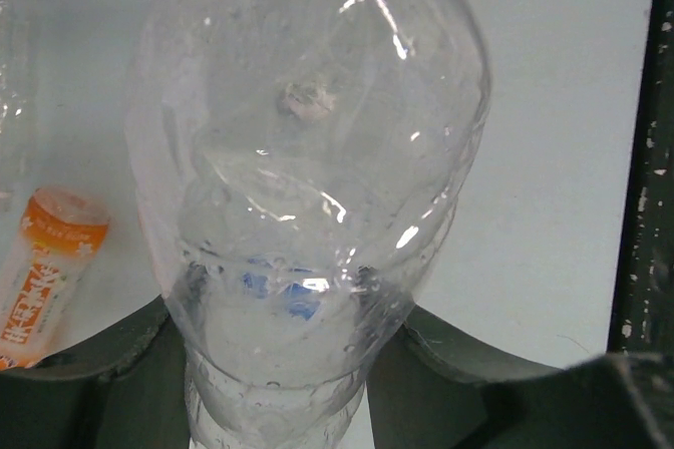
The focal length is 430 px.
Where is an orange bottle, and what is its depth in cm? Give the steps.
Position in the image: (63, 219)
Edges: (2, 267), (69, 297)
Size in the image = √((69 − 2)² + (297 − 267)²) = 73 px
Real size ≈ 6.0 cm
Depth = focal length × real size ÷ size in the image = 430 × 6.0 ÷ 73 = 35.3 cm
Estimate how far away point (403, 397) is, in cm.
9.0
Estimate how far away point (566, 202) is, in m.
0.268
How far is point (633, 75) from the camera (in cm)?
25.4
